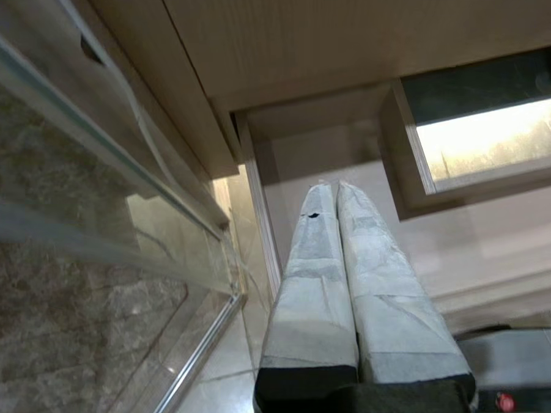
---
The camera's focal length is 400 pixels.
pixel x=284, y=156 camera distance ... 27.1 inches
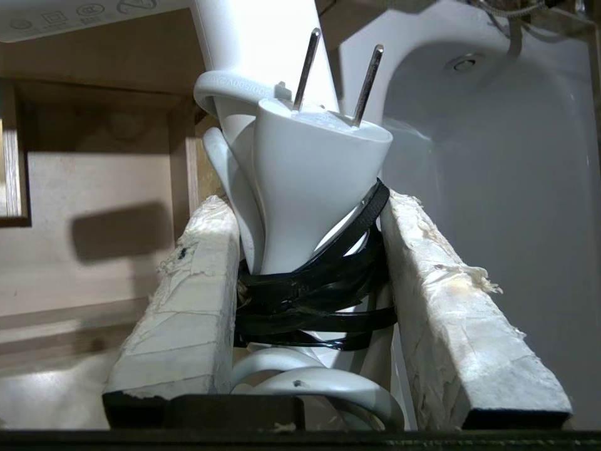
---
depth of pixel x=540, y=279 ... 40.0 inches
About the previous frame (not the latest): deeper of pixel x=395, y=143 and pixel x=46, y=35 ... pixel x=395, y=143
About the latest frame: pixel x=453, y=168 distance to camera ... 45.5 inches
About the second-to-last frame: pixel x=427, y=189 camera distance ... 22.0 inches
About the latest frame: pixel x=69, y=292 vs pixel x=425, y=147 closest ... pixel x=69, y=292
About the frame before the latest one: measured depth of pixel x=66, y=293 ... 32.7 inches
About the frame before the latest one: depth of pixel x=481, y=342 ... 25.1 inches
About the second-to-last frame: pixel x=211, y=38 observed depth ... 15.5 inches
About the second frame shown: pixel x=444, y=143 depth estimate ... 45.6 inches
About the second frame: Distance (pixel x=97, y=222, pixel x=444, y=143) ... 36.3 inches
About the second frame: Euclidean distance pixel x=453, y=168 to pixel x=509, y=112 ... 8.6 inches
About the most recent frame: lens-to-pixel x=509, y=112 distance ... 38.5 inches
